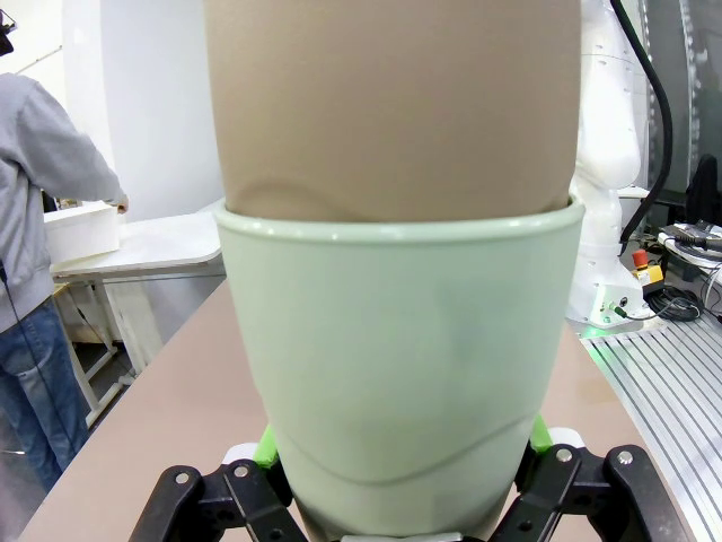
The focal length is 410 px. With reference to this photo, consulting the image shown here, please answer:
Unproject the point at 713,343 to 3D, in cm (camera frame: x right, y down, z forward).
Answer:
(74.4, 14.0, 62.7)

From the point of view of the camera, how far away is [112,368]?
7.362ft

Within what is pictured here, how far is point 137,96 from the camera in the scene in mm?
1803

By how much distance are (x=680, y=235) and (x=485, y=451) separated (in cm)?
123.8

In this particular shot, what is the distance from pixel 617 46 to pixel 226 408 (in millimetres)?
866

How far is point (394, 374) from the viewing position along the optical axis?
6.5cm

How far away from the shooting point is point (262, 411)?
43.4cm

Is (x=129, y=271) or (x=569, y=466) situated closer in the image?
(x=569, y=466)

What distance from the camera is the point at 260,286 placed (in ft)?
0.218

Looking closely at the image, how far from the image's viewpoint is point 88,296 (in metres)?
2.247

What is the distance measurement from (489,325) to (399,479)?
3.9cm

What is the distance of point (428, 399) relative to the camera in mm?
67

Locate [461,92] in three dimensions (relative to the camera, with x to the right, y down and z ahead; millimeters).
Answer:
(14, -25, 50)

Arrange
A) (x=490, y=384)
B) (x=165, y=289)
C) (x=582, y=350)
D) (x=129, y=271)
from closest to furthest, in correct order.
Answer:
(x=490, y=384) → (x=582, y=350) → (x=129, y=271) → (x=165, y=289)

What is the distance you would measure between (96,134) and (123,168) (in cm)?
23.1

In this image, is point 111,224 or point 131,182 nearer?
point 111,224

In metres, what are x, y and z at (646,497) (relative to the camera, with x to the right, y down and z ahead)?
(0.062, 0.048, 0.064)

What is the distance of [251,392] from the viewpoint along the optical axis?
469 millimetres

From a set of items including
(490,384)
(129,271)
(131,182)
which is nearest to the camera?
(490,384)

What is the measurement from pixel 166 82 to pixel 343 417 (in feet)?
8.547

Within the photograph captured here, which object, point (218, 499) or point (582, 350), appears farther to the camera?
point (582, 350)

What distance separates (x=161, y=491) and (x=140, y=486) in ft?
1.097

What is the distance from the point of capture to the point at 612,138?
59.5 centimetres
